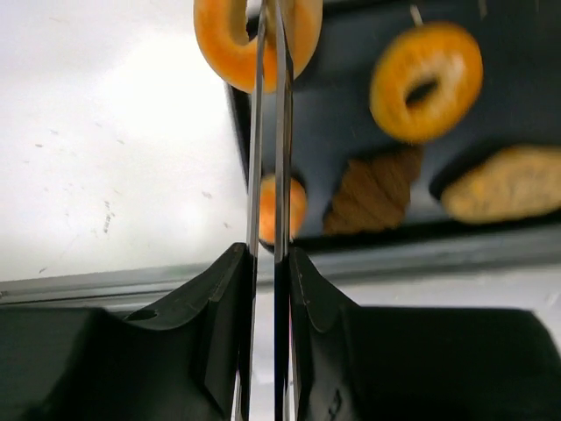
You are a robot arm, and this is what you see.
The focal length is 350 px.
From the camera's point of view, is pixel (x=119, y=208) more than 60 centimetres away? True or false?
False.
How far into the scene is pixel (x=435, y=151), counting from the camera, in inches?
Pixel (x=435, y=151) sits about 13.6 inches away.
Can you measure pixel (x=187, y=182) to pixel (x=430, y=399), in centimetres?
It's about 36.7 centimetres.
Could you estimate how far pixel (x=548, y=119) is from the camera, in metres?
0.327 metres or so.
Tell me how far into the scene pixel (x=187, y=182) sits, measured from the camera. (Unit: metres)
Looks like 0.374 metres.
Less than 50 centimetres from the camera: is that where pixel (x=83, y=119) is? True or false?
True.
